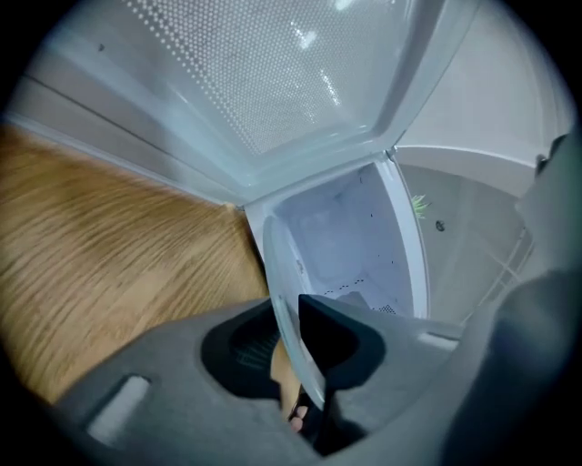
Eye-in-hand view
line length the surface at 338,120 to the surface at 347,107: 1.4 cm
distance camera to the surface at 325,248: 44.1 cm
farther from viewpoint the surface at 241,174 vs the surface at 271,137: the surface at 241,174
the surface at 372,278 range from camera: 35.7 cm
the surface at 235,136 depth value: 8.3 cm
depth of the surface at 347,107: 8.1 cm
